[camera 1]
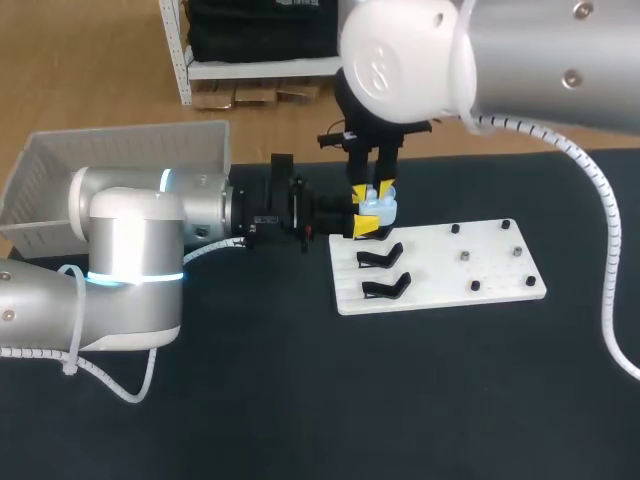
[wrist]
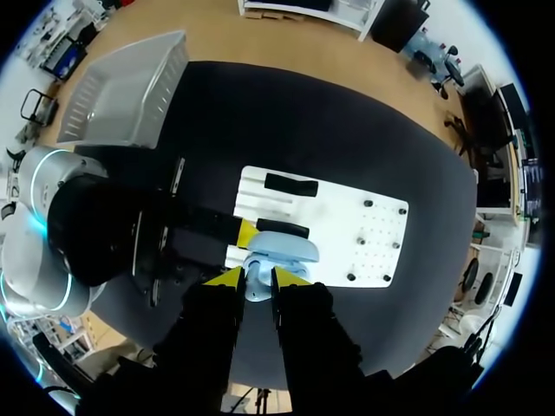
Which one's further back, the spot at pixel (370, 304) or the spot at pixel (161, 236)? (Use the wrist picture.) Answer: The spot at pixel (370, 304).
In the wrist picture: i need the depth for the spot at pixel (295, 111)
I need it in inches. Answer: 10.5 inches.
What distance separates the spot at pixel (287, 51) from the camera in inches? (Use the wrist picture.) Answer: 40.7 inches.
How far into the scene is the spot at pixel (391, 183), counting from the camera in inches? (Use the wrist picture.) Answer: 10.4 inches.
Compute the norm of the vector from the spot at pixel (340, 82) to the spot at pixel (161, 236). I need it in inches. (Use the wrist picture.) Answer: 55.6 inches.
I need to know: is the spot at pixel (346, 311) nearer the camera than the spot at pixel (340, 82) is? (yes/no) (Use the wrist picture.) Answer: Yes.
